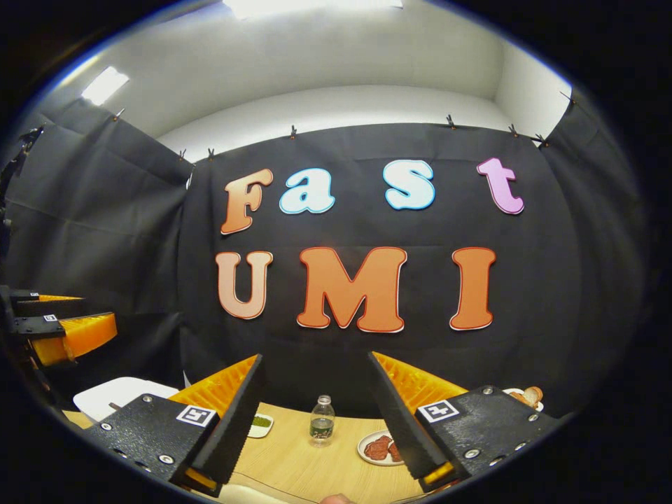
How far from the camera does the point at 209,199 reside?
1.05 metres

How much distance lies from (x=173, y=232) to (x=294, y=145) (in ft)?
2.92

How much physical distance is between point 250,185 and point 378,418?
1.29m

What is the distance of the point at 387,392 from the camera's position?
9.7 cm

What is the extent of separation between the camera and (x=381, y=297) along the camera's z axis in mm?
741

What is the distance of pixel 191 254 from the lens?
100.6 centimetres

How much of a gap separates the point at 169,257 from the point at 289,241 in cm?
78.0

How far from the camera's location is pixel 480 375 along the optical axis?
583 mm

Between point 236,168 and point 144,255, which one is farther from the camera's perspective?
point 236,168

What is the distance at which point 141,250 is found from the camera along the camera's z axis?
0.81 meters

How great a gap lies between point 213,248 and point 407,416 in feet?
3.62

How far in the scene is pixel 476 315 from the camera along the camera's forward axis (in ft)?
2.15

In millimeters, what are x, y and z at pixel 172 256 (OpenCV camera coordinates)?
(-939, 24, 1048)

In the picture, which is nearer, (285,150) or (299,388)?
(299,388)

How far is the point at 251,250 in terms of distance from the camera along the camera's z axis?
2.966ft

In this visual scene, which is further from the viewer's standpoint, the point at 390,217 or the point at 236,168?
the point at 236,168

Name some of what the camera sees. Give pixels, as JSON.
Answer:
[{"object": "cooker", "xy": [117, 393]}, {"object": "water bottle", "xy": [320, 422]}, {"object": "table", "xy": [296, 465]}]

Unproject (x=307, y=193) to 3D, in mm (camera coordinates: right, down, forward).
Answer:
(-114, -278, 904)
